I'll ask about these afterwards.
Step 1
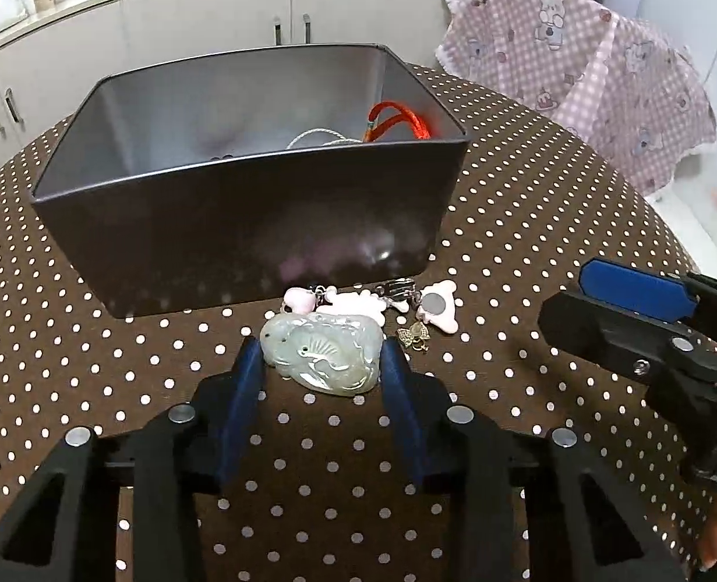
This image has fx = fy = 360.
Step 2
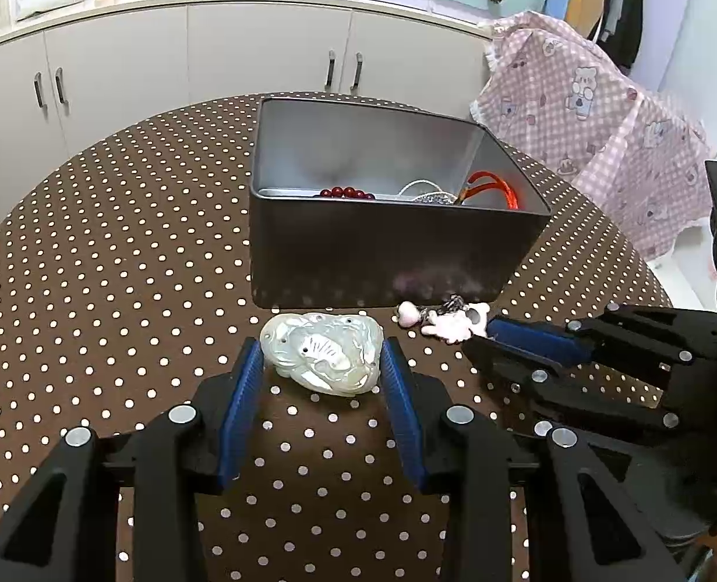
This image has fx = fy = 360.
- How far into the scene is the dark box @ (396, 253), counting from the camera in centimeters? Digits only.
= 15.4
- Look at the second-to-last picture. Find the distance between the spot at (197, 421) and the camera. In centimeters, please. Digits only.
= 7.2
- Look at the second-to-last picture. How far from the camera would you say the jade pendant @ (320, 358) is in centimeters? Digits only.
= 11.9
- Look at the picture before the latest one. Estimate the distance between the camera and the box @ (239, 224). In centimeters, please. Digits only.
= 10.3
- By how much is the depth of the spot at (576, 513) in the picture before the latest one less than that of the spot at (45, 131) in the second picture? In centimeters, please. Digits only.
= 54.7
